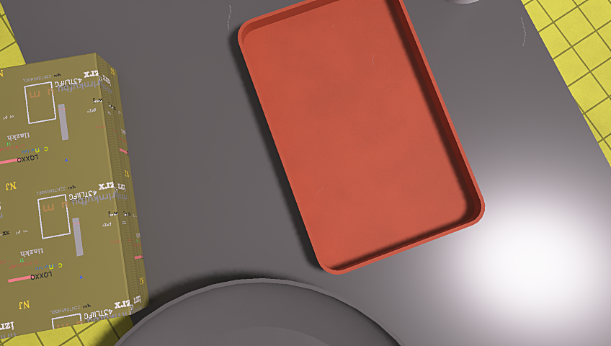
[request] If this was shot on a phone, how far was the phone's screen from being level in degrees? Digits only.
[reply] 7
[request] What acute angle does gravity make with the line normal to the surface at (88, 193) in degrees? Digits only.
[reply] 0
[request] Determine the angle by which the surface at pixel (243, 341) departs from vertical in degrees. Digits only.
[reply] 90
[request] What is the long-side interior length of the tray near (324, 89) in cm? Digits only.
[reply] 15.9
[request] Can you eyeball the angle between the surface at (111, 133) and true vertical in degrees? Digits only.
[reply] 0
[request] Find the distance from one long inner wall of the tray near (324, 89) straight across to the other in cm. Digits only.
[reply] 10.0
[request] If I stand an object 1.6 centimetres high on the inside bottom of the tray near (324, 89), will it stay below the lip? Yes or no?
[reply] No.
